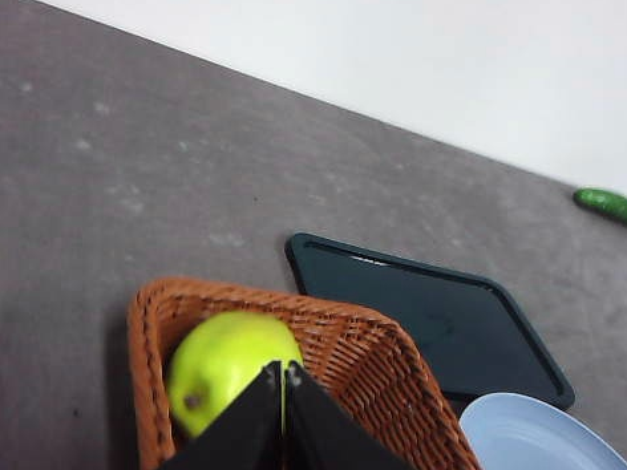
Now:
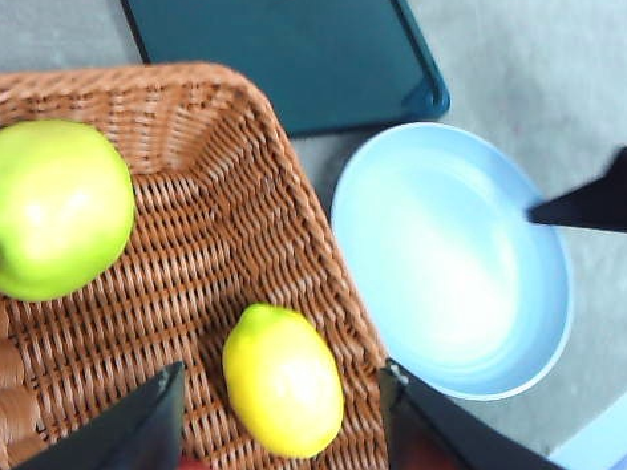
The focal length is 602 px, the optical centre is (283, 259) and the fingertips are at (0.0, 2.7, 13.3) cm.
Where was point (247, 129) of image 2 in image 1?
[395, 361]
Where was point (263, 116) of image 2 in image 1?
[410, 350]
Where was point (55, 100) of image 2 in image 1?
[253, 308]
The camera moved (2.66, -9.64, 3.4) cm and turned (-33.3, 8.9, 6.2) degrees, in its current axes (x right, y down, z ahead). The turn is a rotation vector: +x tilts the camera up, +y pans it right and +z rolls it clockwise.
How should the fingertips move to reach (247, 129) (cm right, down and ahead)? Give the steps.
Same point in image 1: (395, 361)
Lens distortion: small
With the camera's turn undone = (395, 361) rotated by (33.3, -8.9, -6.2) degrees = (293, -12)
Disparity in y = -12 − 129 = -141 px
Pixels from centre = -12 − 259 = -271 px
Depth = (focal length × move down − pixels from centre × move ahead) ÷ disparity = (602 × (-9.64) − (-271) × 3.4) ÷ (-141) = (-5803.28 − (-921.4)) ÷ (-141) = -4881.88 ÷ (-141) = 34.6 cm
Right of the camera = (x − centre x) × depth ÷ focal length = (247 − 283) × 34.6 ÷ 602 = -2.1 cm
Down from the camera = (y − centre y) × depth ÷ focal length = (129 − 259) × 34.6 ÷ 602 = -7.5 cm
From the fingertips = (right, down, depth) − fingertips = (-2.1, -7.5, 34.6) − (0.0, 2.7, 13.3) = (-2.1, -10.2, 21.3) cm
Between the fingers? no
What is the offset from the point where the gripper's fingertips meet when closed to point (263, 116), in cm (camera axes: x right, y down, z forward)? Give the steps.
Same point in image 1: (410, 350)
Lens distortion: small
With the camera's turn undone = (410, 350) rotated by (33.3, -8.9, -6.2) degrees = (309, -27)
Disparity in y = -27 − 116 = -143 px
Pixels from centre = -27 − 259 = -286 px
Depth = (focal length × move down − pixels from centre × move ahead) ÷ disparity = (602 × (-9.64) − (-286) × 3.4) ÷ (-143) = (-5803.28 − (-972.4)) ÷ (-143) = -4830.88 ÷ (-143) = 33.8 cm
Right of the camera = (x − centre x) × depth ÷ focal length = (263 − 283) × 33.8 ÷ 602 = -1.1 cm
Down from the camera = (y − centre y) × depth ÷ focal length = (116 − 259) × 33.8 ÷ 602 = -8.0 cm
From the fingertips = (right, down, depth) − fingertips = (-1.1, -8.0, 33.8) − (0.0, 2.7, 13.3) = (-1.1, -10.7, 20.5) cm
Between the fingers? no
